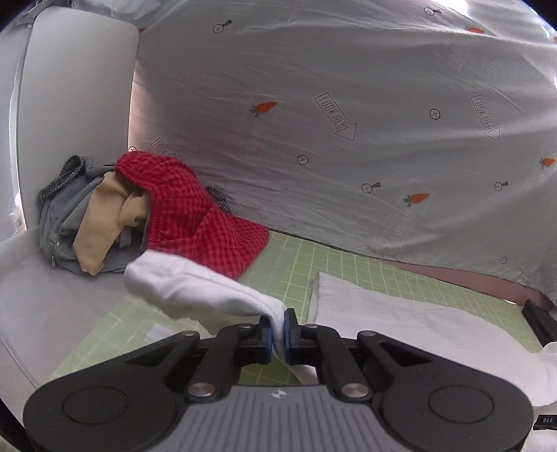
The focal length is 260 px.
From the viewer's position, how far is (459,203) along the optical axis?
56.5 centimetres

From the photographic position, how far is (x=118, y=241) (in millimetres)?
365

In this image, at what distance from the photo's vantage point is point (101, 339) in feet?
0.769

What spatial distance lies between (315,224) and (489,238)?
523mm

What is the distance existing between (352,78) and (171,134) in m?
0.525

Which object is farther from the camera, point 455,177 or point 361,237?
point 361,237

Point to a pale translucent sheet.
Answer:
[52,299]

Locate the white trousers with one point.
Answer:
[195,282]

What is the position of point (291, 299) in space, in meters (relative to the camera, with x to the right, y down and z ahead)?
(0.018, 0.074, 0.407)

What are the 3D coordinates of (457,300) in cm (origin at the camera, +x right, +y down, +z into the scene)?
(49.8, 13.8, 60.7)

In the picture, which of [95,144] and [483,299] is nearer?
[95,144]

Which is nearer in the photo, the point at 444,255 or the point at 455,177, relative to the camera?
the point at 455,177

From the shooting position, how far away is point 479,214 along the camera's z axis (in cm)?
55.4

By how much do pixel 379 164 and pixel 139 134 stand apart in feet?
2.352

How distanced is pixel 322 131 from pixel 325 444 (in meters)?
0.669

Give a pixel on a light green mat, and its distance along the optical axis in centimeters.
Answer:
(352, 268), 55.2 centimeters

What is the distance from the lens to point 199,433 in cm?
4.4

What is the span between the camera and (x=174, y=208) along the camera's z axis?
398 millimetres

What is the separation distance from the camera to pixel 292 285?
434 mm

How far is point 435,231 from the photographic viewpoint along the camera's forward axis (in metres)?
0.627
